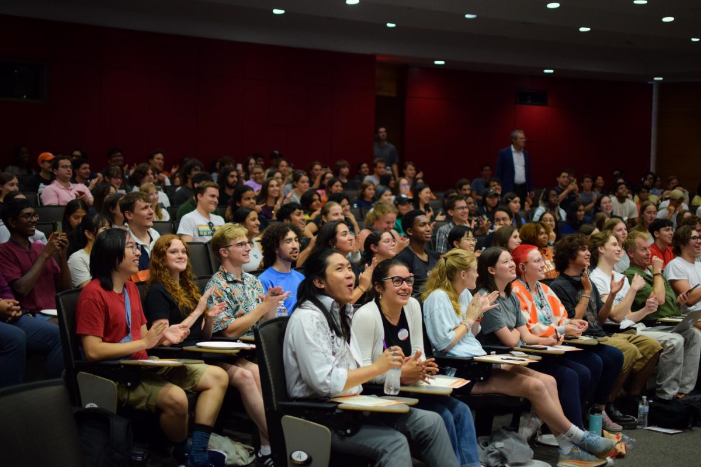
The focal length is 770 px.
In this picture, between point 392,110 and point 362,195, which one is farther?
point 392,110

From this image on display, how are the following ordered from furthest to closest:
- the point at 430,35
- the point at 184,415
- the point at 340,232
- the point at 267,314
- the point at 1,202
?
the point at 430,35 > the point at 1,202 > the point at 340,232 > the point at 267,314 > the point at 184,415

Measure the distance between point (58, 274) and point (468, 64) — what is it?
1095 centimetres

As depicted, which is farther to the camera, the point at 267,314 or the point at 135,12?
the point at 135,12

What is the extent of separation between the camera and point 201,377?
3.63m

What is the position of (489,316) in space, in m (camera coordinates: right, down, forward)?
(0.79, 0.47, 4.38)

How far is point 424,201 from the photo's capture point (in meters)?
9.37

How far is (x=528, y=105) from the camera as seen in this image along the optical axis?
51.4 ft

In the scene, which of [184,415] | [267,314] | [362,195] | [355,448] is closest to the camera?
[355,448]

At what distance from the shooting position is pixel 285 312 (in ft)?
14.8

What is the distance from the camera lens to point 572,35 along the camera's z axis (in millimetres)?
12352

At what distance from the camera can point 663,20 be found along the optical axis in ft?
36.5

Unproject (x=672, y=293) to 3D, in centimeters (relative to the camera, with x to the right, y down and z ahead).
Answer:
(252, 47, 601)

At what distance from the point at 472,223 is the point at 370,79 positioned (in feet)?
17.8

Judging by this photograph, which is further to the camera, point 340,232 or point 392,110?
point 392,110

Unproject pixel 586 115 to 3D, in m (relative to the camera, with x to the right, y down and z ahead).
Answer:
(4.99, -2.49, 16.23)

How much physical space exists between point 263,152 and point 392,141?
11.9 ft

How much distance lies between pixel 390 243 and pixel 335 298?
6.64 feet

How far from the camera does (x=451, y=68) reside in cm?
1482

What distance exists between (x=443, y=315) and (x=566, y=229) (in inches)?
200

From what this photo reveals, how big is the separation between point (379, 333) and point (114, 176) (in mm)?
5184

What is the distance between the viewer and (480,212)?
9.84 meters

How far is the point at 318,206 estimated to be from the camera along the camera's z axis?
7.59 m
